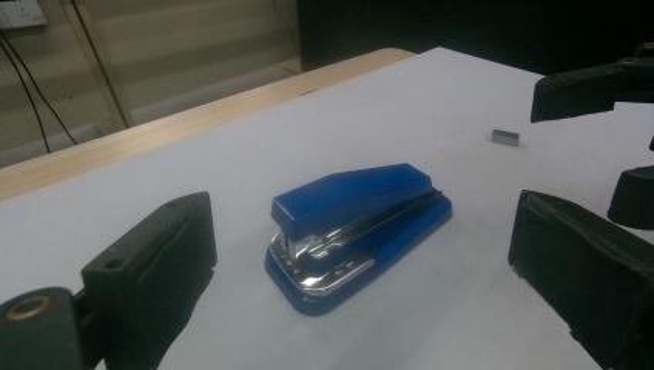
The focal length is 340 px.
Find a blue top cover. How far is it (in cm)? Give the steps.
Position in the image: (352, 195)
Endpoints: (342, 173), (358, 218)
Size in the image = √((358 − 342)² + (218 − 173)²) = 48 px
True size ≈ 2.7 cm
Depth = focal length × true size / size in the image = 340 × 2.7 / 48 = 19.1 cm
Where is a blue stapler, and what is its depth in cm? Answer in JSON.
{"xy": [355, 218], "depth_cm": 18.8}
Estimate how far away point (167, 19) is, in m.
1.253
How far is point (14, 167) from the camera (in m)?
0.326
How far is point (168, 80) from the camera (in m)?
1.350
